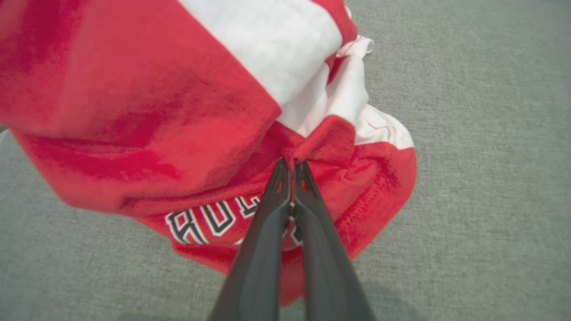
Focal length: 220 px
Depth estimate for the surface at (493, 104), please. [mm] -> Estimated at 125 mm.
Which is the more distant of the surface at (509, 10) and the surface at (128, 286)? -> That would be the surface at (509, 10).
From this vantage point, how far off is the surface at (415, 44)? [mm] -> 146 mm, roughly.
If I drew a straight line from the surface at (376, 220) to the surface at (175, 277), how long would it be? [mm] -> About 102 mm apart.
